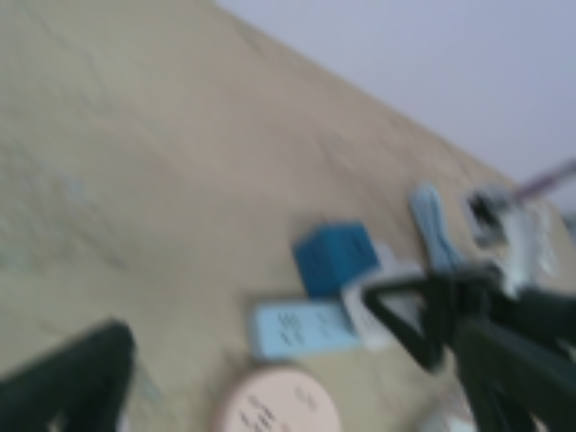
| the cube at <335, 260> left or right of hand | Right. |
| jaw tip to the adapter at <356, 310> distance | 8.8 in. |
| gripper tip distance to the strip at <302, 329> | 8.8 in. |
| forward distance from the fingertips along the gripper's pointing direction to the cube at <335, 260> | 8.0 in. |
